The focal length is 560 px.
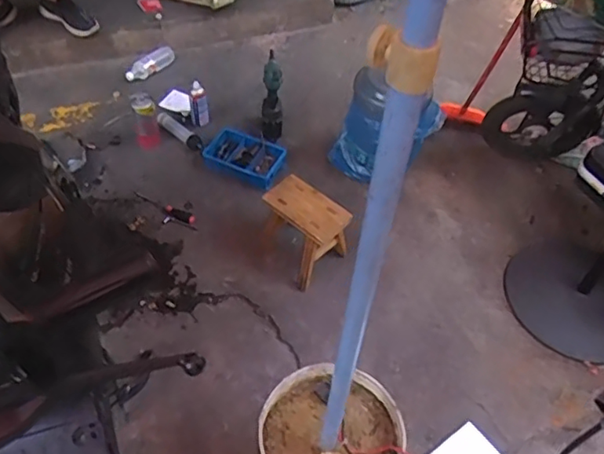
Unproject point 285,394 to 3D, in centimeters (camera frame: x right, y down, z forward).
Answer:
(-3.6, 36.1, 120.8)

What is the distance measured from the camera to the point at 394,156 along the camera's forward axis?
52.6cm

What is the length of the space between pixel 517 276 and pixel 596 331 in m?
0.257

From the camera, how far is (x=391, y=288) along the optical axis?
167.7 centimetres

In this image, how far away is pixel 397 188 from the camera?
0.557m

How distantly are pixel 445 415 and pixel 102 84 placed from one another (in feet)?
5.521

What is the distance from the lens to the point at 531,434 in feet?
4.743

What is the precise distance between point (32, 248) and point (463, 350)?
46.30 inches

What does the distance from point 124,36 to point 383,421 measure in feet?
5.859

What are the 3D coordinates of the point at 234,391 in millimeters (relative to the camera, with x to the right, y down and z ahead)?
(-181, 438, 1492)

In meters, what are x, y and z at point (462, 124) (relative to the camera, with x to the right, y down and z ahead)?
(0.590, -0.376, 2.061)

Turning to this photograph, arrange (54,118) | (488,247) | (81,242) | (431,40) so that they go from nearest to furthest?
(431,40) < (81,242) < (488,247) < (54,118)

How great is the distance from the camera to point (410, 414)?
1.455m

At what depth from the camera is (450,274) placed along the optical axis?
176.1cm

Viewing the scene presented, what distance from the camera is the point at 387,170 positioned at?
543mm

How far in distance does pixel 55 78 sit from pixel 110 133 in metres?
0.346

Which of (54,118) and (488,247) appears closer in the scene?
(488,247)

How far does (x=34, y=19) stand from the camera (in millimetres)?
2263

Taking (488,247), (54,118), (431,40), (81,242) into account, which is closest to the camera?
(431,40)

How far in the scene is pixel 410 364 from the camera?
1551 mm

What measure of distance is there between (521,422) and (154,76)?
180.6cm

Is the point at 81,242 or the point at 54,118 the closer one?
the point at 81,242

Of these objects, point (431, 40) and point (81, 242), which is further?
point (81, 242)
